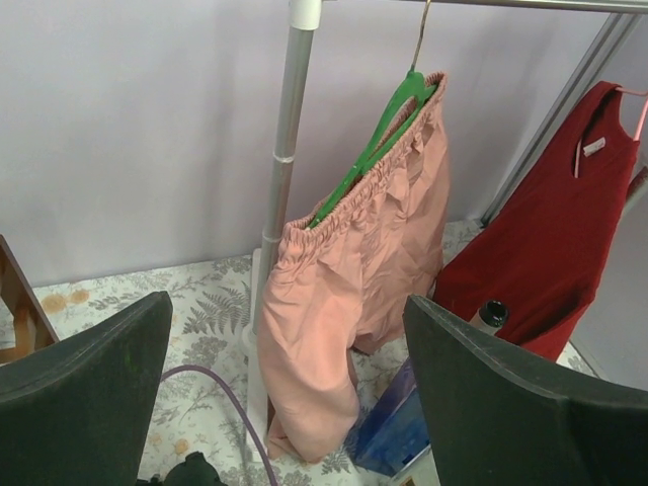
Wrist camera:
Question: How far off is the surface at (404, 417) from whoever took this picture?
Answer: roughly 0.476 meters

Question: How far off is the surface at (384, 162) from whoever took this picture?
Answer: roughly 0.432 meters

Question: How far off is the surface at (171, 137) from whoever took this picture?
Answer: roughly 0.586 meters

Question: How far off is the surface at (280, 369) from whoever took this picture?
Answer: roughly 0.405 meters

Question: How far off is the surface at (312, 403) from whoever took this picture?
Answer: roughly 0.470 meters

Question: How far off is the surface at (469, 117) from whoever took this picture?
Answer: roughly 0.791 meters

